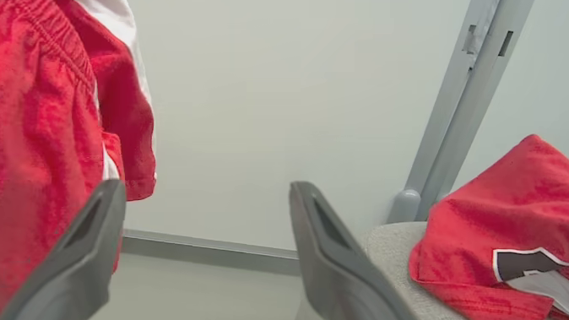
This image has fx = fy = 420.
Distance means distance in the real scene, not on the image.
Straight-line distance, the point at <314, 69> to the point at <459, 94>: 216 mm.
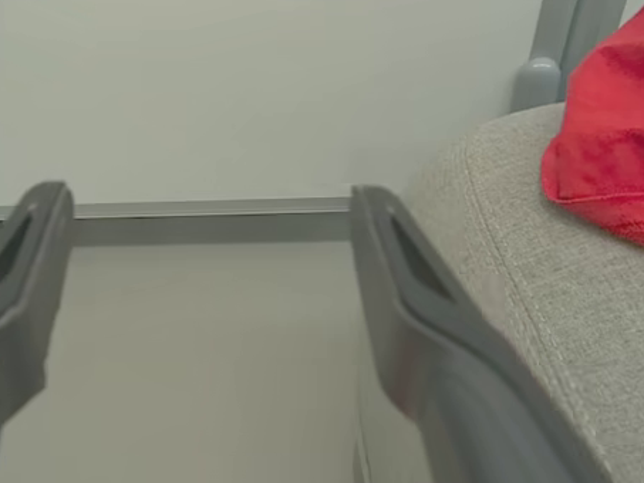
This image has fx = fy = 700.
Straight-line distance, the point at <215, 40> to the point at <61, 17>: 144 mm.
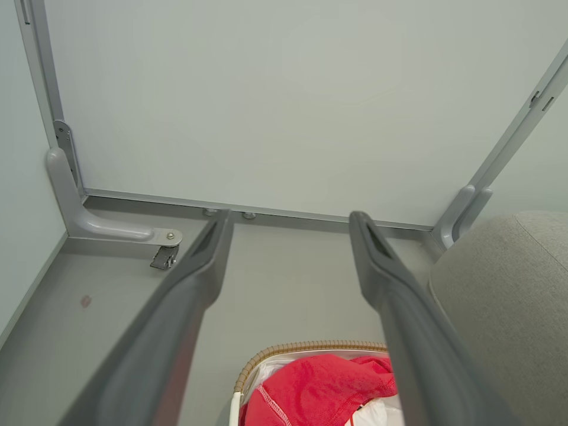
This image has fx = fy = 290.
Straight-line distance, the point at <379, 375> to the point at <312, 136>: 455 mm.
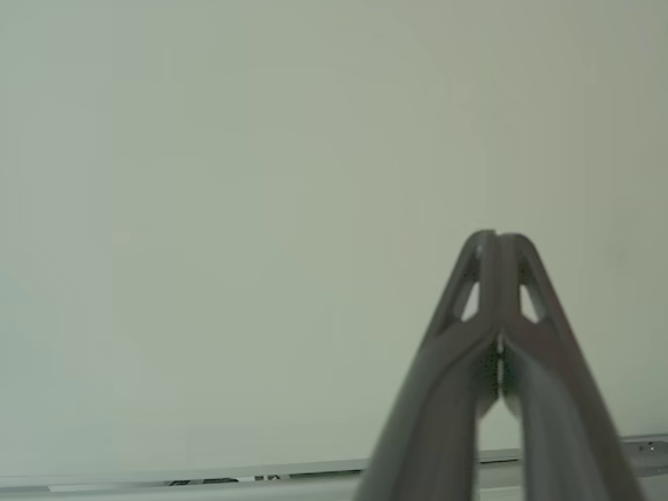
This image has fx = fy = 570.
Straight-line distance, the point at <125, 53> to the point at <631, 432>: 901 mm.
